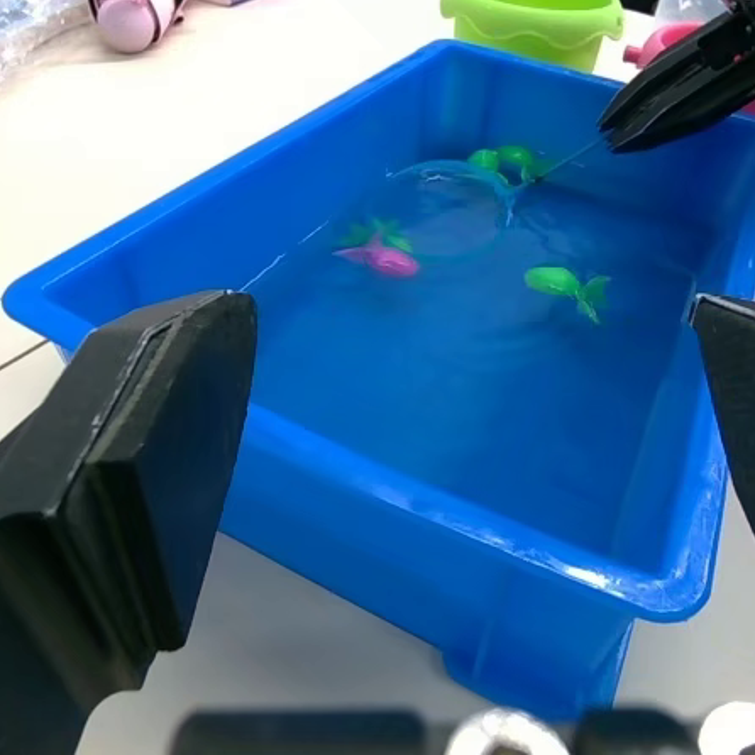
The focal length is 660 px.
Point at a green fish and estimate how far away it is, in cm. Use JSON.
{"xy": [544, 280], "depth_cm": 28.8}
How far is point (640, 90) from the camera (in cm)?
28.3
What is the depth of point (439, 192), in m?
0.351
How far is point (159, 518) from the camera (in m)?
0.062
